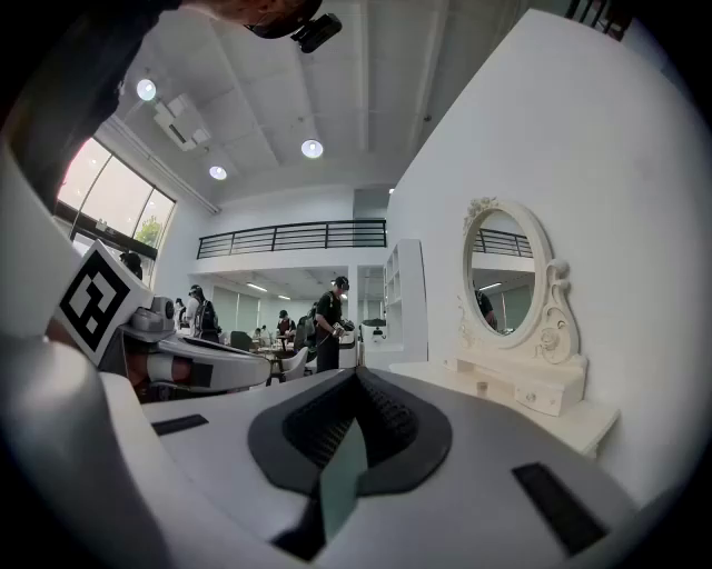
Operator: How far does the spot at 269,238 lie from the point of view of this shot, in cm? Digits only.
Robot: 412
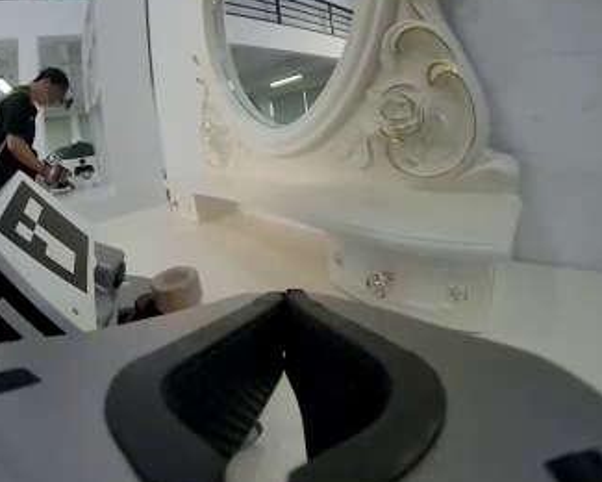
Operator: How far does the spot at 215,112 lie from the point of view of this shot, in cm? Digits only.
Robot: 59
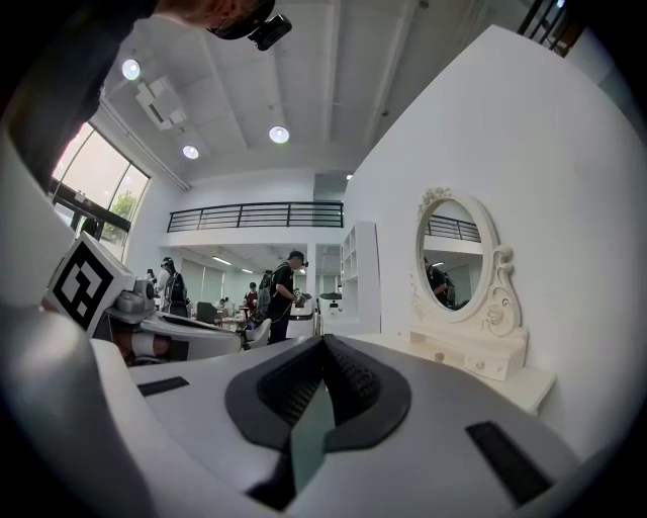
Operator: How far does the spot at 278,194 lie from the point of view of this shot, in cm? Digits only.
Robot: 421
